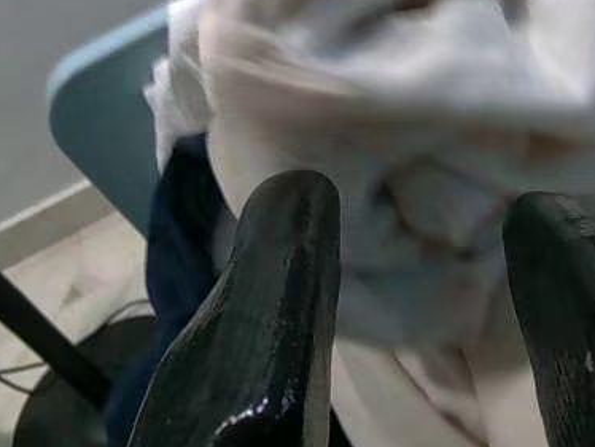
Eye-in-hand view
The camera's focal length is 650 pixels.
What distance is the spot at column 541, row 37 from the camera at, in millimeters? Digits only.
141

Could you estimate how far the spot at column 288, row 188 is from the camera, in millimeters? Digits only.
94

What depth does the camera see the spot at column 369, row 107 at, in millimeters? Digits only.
120

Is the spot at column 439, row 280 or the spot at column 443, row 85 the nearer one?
spot at column 443, row 85

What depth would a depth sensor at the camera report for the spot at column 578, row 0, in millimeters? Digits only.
149

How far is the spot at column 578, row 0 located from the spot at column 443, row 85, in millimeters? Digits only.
59

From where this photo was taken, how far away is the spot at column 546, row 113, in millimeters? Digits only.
128

